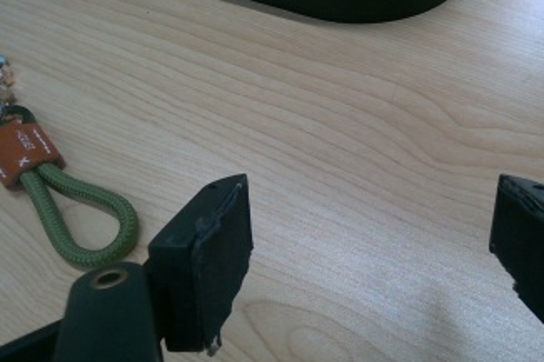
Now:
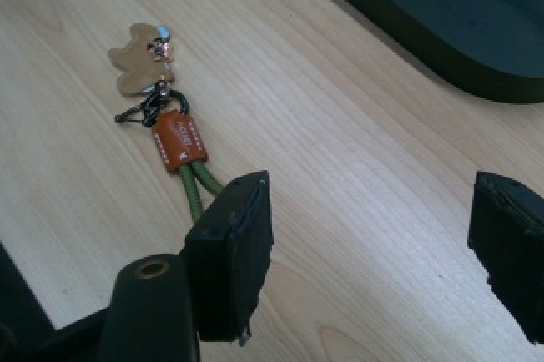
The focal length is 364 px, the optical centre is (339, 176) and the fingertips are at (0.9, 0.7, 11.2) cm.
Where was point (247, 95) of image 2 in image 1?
[107, 90]
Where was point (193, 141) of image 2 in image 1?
[39, 145]
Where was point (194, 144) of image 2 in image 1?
[40, 148]
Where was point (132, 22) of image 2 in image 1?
out of view
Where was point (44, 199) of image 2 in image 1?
out of view
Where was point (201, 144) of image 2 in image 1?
[50, 147]
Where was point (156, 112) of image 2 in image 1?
out of view
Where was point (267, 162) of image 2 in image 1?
[144, 146]
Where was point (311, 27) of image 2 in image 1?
[171, 16]
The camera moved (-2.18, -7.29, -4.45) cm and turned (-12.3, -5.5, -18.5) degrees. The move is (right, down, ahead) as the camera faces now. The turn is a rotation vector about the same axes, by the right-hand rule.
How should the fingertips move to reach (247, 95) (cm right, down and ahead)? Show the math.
Same point in image 1: (107, 90)
Lens distortion: small
Corrected for the turn = (107, 90) rotated by (12.3, 5.5, 18.5) degrees = (186, -59)
Shift in y = -59 - 95 = -154 px
Pixels from centre = -59 - 176 = -235 px
Depth = (focal length * move down - pixels from centre * move ahead) / shift = (364 * (-7.29) - (-235) * (-4.45)) / (-154) = (-2653.56 - 1045.75) / (-154) = -3699.31 / (-154) = 24.0 cm
Right of the camera = (x - centre x) * depth / focal length = (247 - 339) * 24.0 / 364 = -6.1 cm
Down from the camera = (y - centre y) * depth / focal length = (95 - 176) * 24.0 / 364 = -5.3 cm
From the fingertips = (right, down, depth) - fingertips = (-6.1, -5.3, 24.0) - (0.9, 0.7, 11.2) = (-7.0, -6.0, 12.8) cm
Would closing now pinch that exact spot? no
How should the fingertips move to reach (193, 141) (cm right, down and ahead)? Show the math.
Same point in image 1: (39, 145)
Lens distortion: small
Corrected for the turn = (39, 145) rotated by (12.3, 5.5, 18.5) degrees = (112, -20)
Shift in y = -20 - 141 = -161 px
Pixels from centre = -20 - 176 = -196 px
Depth = (focal length * move down - pixels from centre * move ahead) / shift = (364 * (-7.29) - (-196) * (-4.45)) / (-161) = (-2653.56 - 872.2) / (-161) = -3525.76 / (-161) = 21.9 cm
Right of the camera = (x - centre x) * depth / focal length = (193 - 339) * 21.9 / 364 = -8.8 cm
Down from the camera = (y - centre y) * depth / focal length = (141 - 176) * 21.9 / 364 = -2.1 cm
From the fingertips = (right, down, depth) - fingertips = (-8.8, -2.1, 21.9) - (0.9, 0.7, 11.2) = (-9.7, -2.8, 10.7) cm
Would closing now pinch that exact spot? no
